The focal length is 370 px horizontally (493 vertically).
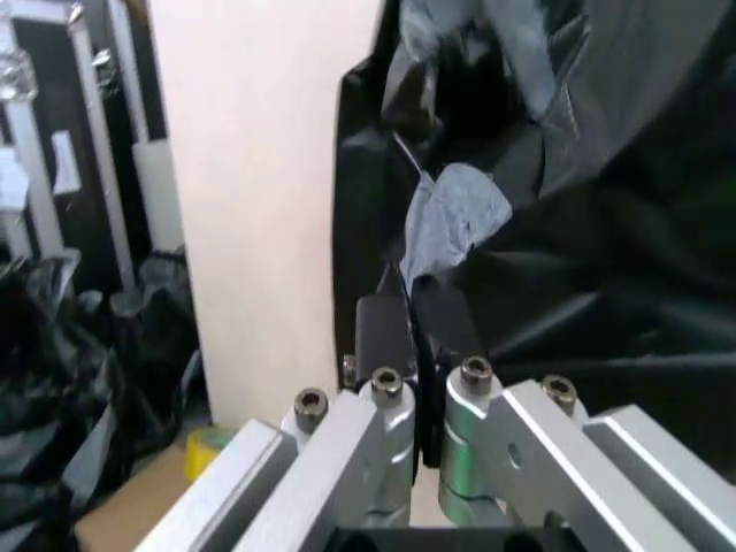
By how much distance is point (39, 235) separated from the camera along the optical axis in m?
0.893

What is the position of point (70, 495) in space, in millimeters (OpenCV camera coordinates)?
(-489, 269, 616)

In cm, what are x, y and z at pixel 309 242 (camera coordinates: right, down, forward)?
(-8.2, -4.1, 55.9)

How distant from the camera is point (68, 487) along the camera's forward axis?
24.27 inches

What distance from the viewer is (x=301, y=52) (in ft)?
1.626

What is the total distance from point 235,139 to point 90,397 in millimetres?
442

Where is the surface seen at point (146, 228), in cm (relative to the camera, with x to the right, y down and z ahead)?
(-65.0, -11.2, 110.9)

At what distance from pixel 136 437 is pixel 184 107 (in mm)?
526

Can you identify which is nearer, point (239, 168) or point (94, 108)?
point (239, 168)

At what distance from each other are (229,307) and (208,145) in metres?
0.220

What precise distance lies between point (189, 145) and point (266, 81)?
210 millimetres

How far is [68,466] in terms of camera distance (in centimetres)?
62.1

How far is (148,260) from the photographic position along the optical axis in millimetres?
895

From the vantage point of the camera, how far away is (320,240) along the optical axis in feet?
1.798

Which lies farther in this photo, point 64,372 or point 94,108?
point 94,108

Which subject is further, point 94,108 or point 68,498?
point 94,108

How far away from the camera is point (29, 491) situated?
2.016 ft

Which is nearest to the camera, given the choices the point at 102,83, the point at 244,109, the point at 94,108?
the point at 244,109

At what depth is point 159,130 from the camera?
4.089ft

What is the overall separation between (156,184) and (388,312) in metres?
1.081

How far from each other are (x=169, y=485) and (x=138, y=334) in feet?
1.045

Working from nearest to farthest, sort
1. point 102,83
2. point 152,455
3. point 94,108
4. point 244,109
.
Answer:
1. point 244,109
2. point 152,455
3. point 94,108
4. point 102,83

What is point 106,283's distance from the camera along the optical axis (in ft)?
3.324
